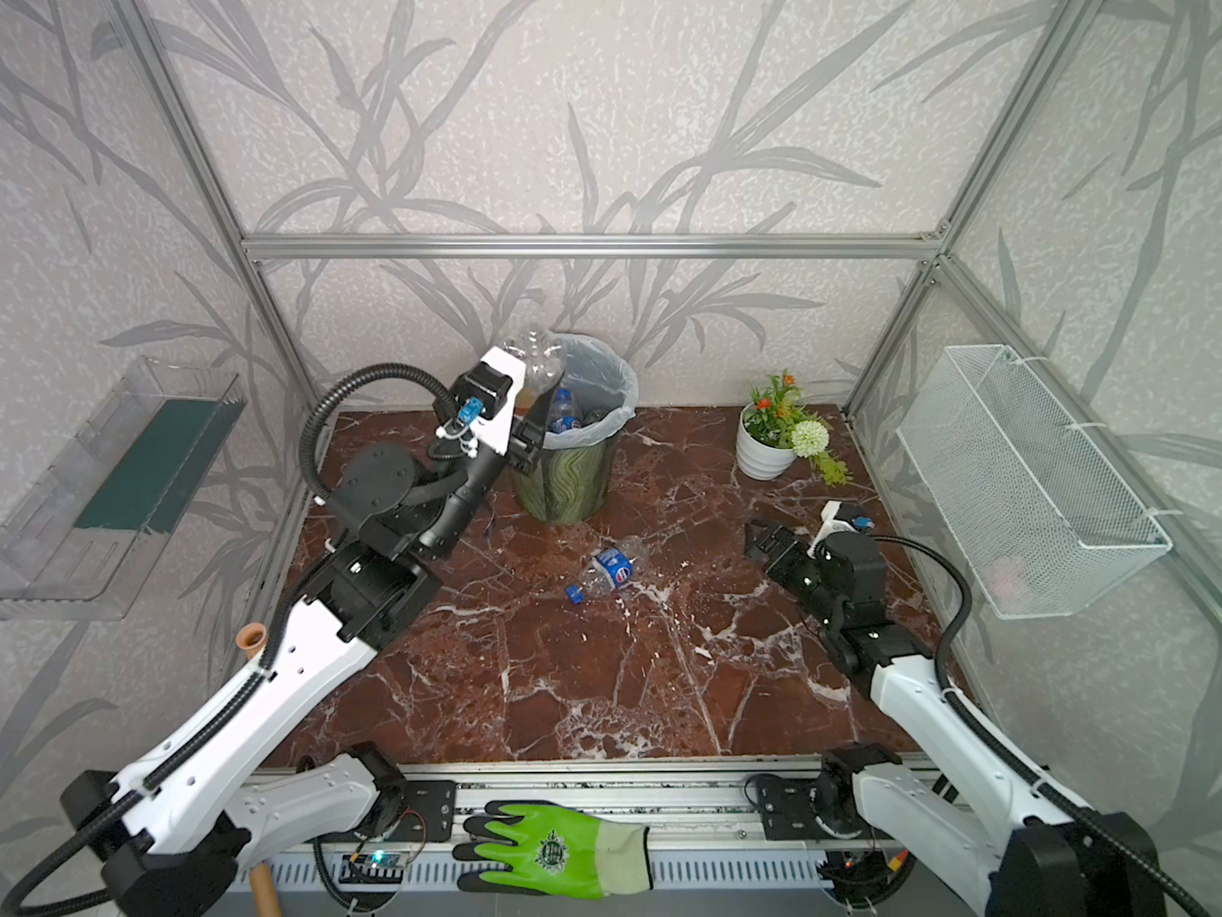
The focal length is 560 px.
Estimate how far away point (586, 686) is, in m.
0.862
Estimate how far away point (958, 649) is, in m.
0.941
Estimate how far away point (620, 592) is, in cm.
95.7
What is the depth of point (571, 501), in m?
0.986
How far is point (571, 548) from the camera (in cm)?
101.4
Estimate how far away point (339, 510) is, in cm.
40.0
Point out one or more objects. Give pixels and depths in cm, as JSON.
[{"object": "crushed Pepsi bottle blue cap", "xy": [612, 568], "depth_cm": 94.1}, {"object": "artificial green flower plant", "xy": [778, 413], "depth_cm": 100.9}, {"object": "white flower pot", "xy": [761, 460], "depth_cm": 105.3}]
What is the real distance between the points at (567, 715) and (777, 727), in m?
0.306
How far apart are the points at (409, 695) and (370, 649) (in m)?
0.454
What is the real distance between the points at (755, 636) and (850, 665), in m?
0.308
